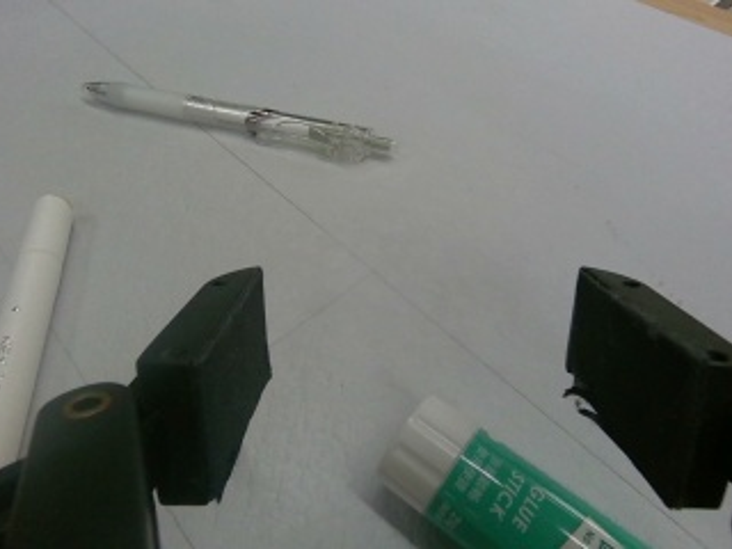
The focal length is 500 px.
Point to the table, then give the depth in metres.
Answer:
(577, 138), 0.232 metres

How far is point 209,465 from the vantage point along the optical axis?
2.72 inches

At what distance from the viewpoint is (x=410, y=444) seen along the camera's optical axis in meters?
0.114

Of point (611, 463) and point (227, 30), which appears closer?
point (611, 463)

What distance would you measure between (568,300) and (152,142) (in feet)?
0.600

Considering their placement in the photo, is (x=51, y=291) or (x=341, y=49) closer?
(x=51, y=291)

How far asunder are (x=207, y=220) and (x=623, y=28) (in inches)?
11.18

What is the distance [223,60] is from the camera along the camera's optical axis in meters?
0.263

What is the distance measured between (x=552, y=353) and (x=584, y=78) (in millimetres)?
180

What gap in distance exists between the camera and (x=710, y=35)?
307 mm

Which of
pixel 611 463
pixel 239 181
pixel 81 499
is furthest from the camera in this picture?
pixel 239 181

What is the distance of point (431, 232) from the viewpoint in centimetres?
19.0

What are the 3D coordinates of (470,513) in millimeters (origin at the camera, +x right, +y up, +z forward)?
(23, -52, 108)

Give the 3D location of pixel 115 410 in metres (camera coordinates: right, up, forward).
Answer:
(-0.031, -0.017, 0.062)

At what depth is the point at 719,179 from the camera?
0.714 feet

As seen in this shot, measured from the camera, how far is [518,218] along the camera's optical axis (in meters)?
0.197

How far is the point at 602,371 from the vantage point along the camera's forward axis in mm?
88

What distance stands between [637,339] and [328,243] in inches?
4.84
